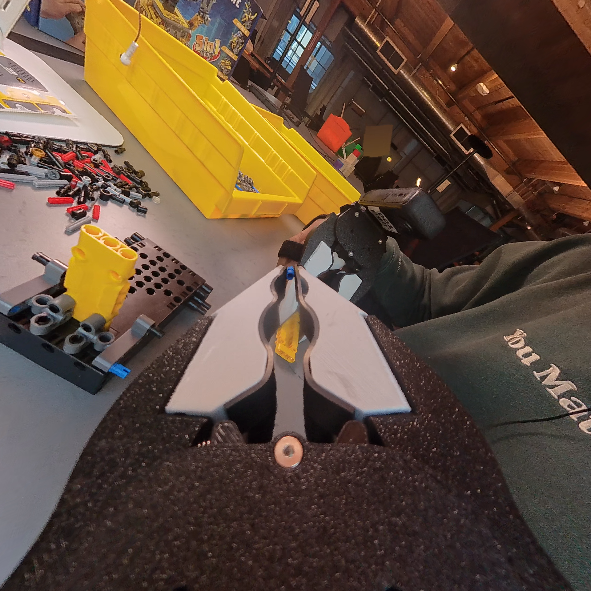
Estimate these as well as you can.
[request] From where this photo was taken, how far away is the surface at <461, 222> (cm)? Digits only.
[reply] 124.7
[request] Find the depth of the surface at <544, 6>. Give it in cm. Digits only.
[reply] 253.9
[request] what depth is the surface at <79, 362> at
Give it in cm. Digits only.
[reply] 12.2
